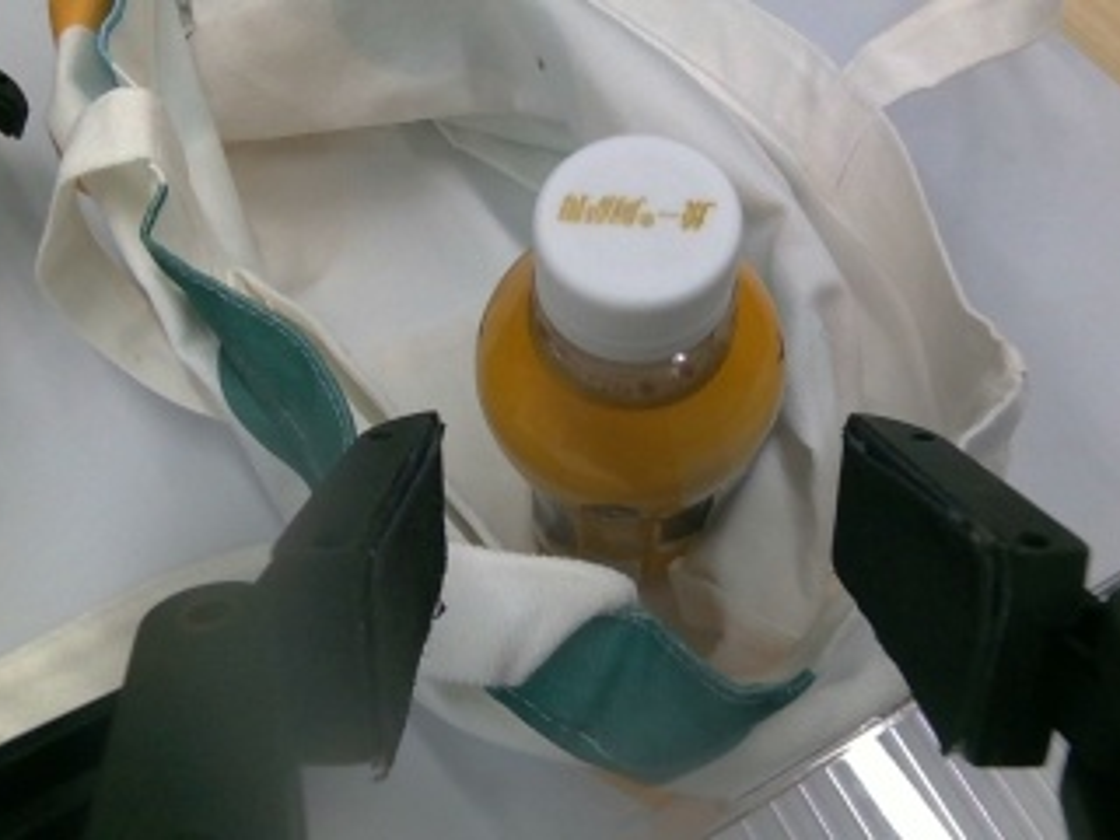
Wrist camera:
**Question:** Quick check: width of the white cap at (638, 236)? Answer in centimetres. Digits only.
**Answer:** 2.8

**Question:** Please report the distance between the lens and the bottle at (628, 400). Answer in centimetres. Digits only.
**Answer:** 12.6

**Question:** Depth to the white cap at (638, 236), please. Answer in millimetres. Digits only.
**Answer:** 104

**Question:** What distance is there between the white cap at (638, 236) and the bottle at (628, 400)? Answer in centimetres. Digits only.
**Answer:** 3.1

